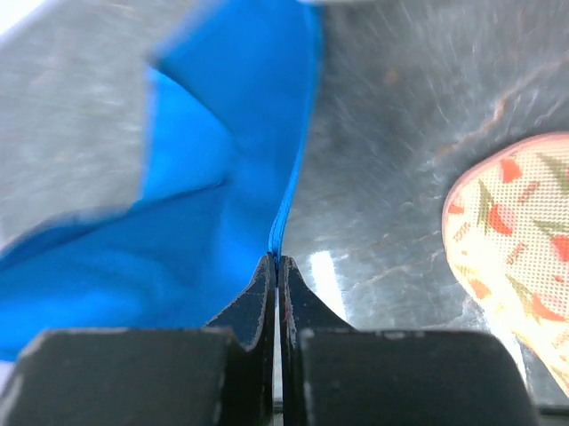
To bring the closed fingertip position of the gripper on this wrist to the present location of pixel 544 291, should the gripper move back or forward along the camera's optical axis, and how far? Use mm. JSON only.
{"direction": "forward", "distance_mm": 151}

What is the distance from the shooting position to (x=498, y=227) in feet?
1.043

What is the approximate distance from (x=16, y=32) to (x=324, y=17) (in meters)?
0.621

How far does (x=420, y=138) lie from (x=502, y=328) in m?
0.216

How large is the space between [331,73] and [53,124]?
1.735 ft

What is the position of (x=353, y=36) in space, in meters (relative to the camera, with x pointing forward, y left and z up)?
(0.398, -0.081, 0.205)

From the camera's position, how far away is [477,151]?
0.355 meters

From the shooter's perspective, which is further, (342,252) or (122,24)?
(122,24)

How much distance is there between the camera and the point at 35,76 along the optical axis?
2.118 ft

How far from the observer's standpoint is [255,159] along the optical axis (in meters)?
0.451

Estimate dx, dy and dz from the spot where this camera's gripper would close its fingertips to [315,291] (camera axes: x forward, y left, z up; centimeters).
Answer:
(29.4, -4.3, -7.8)

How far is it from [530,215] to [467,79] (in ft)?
0.494

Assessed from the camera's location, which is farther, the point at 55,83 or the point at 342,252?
the point at 55,83

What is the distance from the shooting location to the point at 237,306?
91 millimetres

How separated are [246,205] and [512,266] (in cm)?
29.5

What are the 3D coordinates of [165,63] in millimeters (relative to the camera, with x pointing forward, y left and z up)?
(508, 172, 222)

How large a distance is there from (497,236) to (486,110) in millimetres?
130

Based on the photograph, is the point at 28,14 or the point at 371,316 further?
the point at 28,14

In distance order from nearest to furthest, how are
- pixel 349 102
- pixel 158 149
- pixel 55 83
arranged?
pixel 349 102, pixel 158 149, pixel 55 83

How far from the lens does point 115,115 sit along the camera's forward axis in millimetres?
566

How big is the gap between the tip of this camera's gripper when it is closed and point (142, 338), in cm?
11.6

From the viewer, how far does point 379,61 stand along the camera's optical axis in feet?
1.276

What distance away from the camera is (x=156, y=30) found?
0.517 meters

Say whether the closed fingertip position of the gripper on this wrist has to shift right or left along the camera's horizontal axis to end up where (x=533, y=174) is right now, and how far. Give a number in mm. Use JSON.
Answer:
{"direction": "right", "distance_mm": 225}

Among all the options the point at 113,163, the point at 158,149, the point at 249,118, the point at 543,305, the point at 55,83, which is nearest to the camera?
the point at 543,305

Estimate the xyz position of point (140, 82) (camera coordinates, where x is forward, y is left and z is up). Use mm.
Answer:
(538, 223, 206)

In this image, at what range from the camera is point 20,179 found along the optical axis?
0.690 meters
